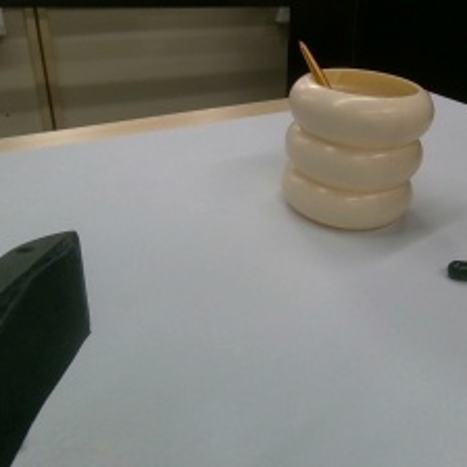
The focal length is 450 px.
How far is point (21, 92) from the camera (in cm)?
139.3
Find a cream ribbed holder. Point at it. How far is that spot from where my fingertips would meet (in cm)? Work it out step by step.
Where the fingertips would meet: pixel (295, 247), depth ≈ 11.4 cm
Cream ribbed holder: pixel (361, 119), depth ≈ 28.9 cm
Ahead = object depth - fingertip depth = 28.9 - 11.4 = 17.5 cm
Right of the fingertips ≈ 5.7 cm
Down from the fingertips ≈ -7.0 cm
Distance = sqrt(ahead^2 + right^2 + down^2) = sqrt(17.5^2 + 5.7^2 + (-7.0)^2) = 19.7 cm
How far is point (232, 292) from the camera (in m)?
0.27
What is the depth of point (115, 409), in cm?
19.6
